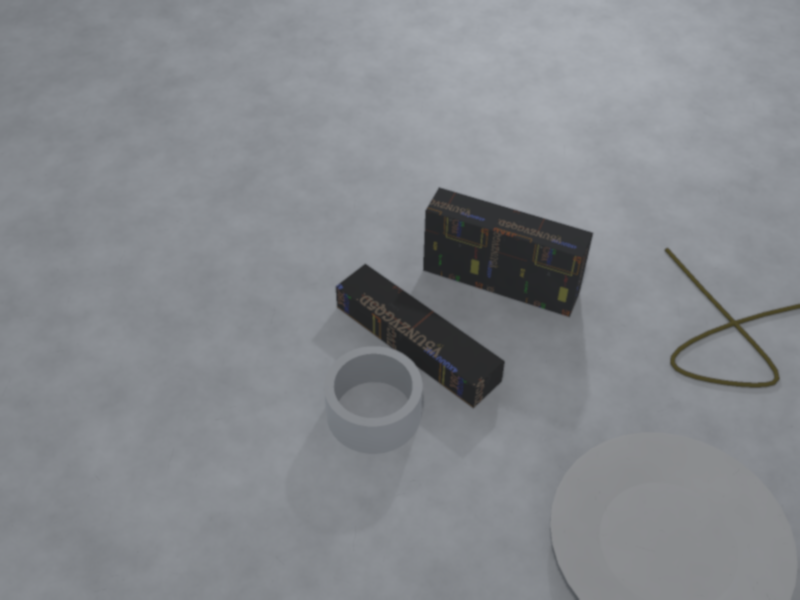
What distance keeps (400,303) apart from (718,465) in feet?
1.150

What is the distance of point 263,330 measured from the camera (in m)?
1.038

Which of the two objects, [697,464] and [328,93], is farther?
[328,93]

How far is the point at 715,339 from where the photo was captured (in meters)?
1.035

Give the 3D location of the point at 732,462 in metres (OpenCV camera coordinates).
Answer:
(0.313, 0.153, 0.916)

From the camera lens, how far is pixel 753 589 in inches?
33.15

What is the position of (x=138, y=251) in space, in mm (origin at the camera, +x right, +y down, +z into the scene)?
(-299, -55, 1111)

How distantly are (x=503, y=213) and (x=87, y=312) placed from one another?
460 mm

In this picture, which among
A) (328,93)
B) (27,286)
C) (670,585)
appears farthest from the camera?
(328,93)

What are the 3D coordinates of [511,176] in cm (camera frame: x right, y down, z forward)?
(13.8, -15.2, 119.9)

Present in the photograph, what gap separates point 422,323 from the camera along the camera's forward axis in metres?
0.999

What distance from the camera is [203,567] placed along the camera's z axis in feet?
2.828

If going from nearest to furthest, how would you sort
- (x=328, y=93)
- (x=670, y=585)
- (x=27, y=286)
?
(x=670, y=585), (x=27, y=286), (x=328, y=93)

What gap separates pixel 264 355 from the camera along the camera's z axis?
1.016m

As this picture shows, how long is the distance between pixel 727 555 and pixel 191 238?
664 millimetres

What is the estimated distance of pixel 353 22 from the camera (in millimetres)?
1412

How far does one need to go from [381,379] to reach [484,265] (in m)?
0.171

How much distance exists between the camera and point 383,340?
1026mm

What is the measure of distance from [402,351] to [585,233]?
0.225 meters

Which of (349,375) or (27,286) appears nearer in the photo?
(349,375)

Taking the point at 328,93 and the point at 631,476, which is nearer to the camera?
the point at 631,476

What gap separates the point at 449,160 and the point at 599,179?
0.612 ft

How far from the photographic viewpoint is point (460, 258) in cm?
105.5
